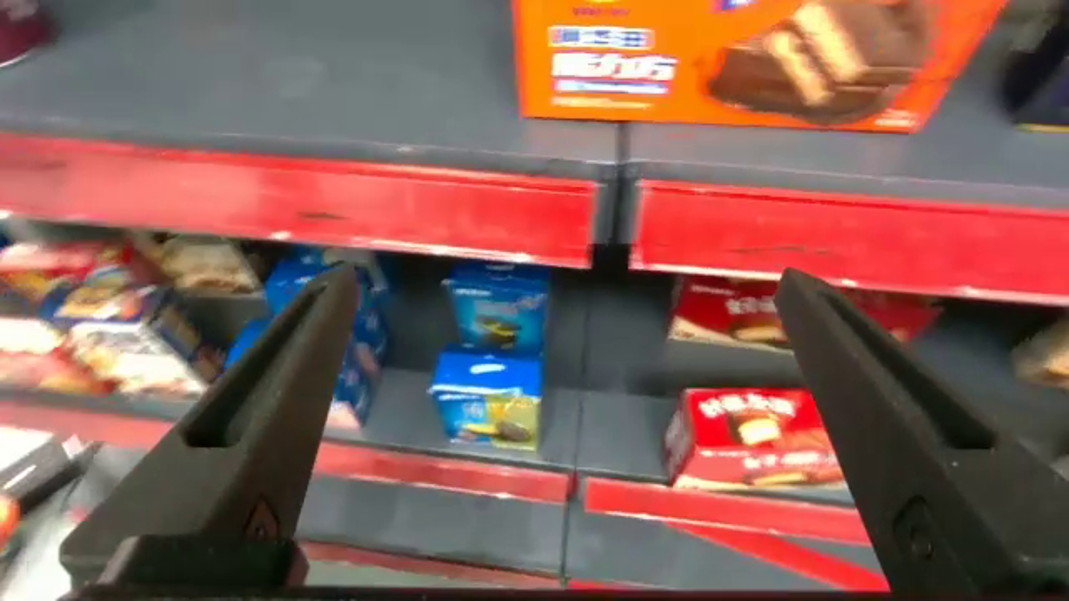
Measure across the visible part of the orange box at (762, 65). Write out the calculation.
Real size ≈ 17.3 cm
Opposite edges: (518, 65), (962, 65)
Size in pixels = 962 − 518 = 444 px
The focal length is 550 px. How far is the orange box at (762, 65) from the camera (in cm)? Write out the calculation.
Depth = focal length × real size ÷ size in pixels = 550 × 17.3 ÷ 444 = 21.4 cm
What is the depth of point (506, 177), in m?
0.235
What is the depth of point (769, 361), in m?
0.594
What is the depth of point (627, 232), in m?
0.241
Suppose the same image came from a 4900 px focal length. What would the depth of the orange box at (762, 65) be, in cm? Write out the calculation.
Depth = focal length × real size ÷ size in pixels = 4900 × 17.3 ÷ 444 = 190.9 cm
